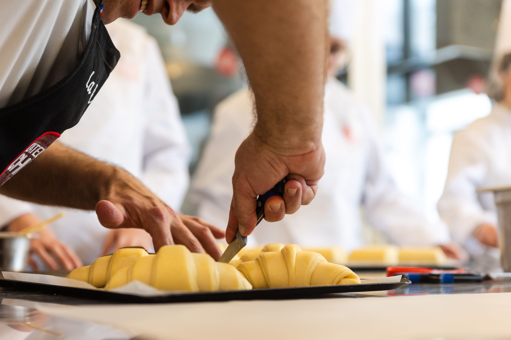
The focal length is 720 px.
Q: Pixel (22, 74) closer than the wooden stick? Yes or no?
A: yes
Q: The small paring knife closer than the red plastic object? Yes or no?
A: yes
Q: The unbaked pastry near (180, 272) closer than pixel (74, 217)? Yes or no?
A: yes
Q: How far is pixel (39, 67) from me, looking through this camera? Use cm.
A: 85.2 cm
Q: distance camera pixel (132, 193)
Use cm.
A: 97.1 cm
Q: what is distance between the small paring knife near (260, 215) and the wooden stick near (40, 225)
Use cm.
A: 44.5 cm
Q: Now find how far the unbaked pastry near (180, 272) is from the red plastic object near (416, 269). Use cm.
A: 45.3 cm
